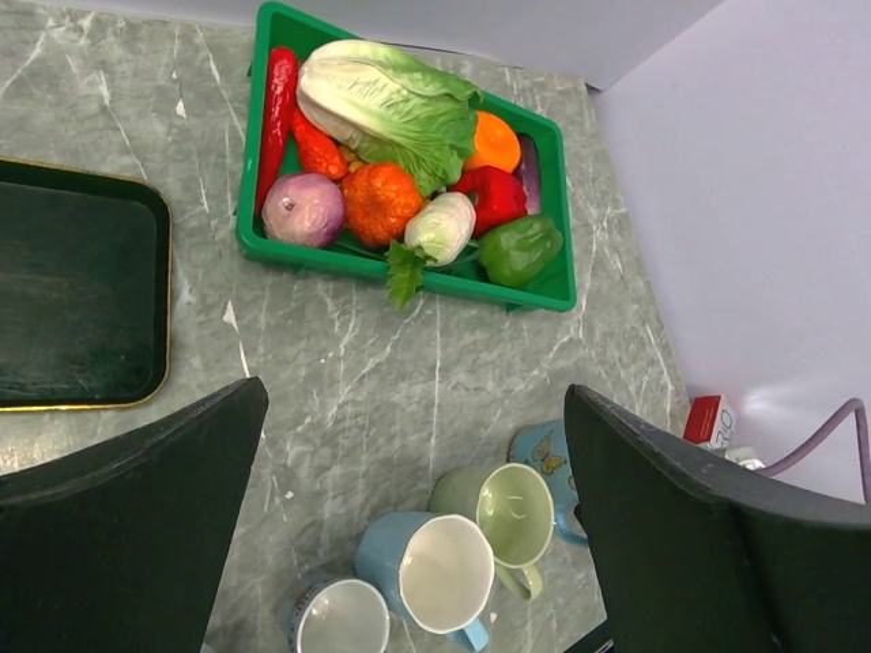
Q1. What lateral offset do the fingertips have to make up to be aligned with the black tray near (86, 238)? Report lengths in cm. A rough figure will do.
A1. 27 centimeters to the left

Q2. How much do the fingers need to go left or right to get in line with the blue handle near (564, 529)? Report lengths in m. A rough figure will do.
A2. 0.14 meters to the right

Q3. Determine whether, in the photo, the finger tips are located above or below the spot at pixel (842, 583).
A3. above

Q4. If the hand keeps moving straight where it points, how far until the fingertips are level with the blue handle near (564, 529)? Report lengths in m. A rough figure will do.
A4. 0.10 meters

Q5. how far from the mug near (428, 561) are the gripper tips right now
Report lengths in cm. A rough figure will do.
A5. 34 centimeters

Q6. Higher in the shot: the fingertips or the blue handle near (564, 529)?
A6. the fingertips

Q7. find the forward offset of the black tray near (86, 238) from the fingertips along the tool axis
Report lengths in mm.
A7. 233 millimeters

